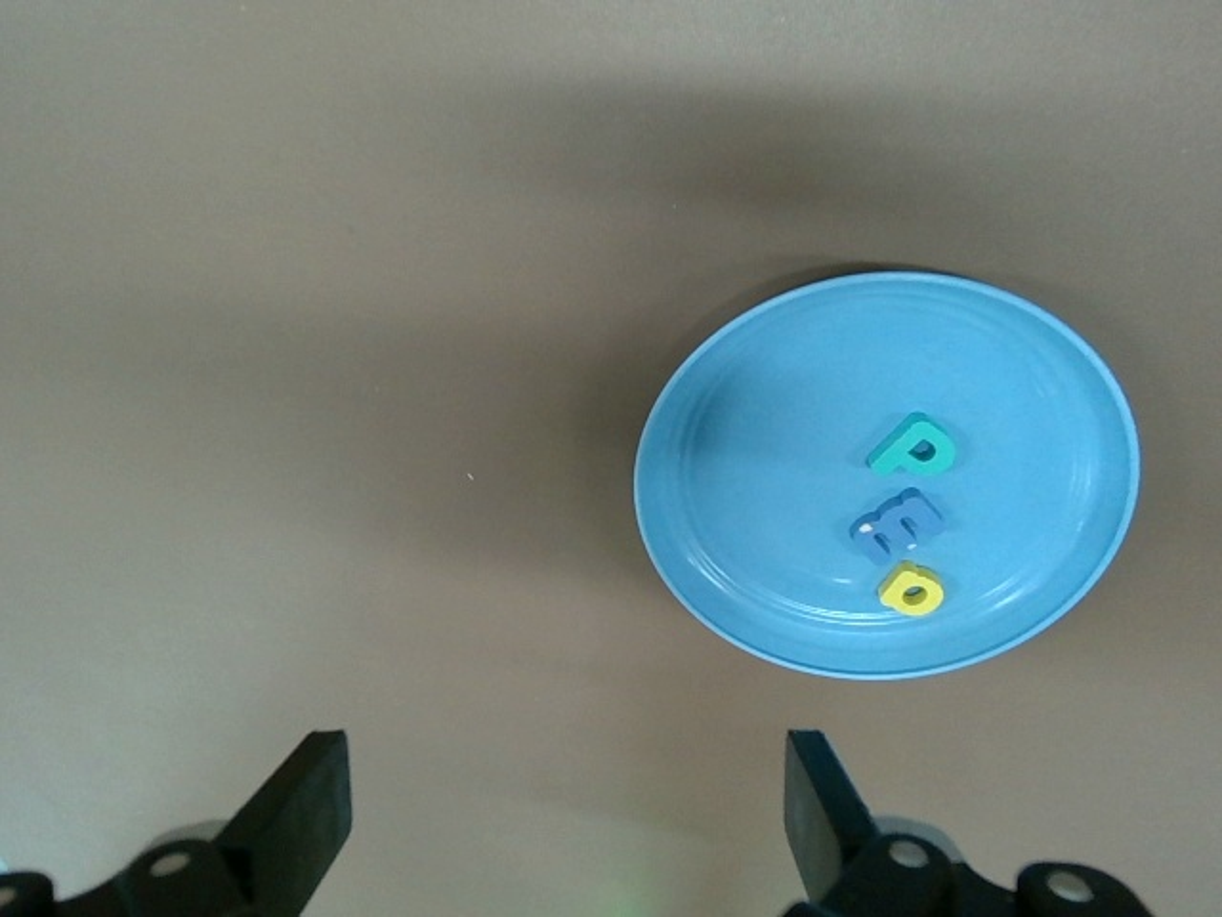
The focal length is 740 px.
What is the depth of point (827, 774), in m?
0.128
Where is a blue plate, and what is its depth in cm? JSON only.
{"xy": [764, 480], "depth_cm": 33.0}
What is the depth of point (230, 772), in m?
0.537
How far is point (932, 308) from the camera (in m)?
0.276
